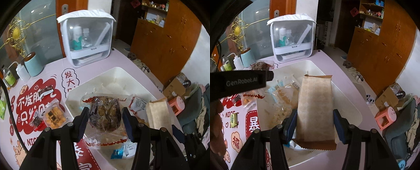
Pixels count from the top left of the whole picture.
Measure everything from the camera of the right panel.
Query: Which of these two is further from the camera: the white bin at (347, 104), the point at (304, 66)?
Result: point at (304, 66)
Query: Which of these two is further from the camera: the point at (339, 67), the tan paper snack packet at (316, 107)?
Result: point at (339, 67)
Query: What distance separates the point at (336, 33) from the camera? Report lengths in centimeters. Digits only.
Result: 244.6
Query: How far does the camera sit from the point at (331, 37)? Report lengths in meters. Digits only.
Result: 2.576
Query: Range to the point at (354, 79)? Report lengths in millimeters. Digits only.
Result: 1574
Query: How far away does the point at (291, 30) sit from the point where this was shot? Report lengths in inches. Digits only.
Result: 13.6
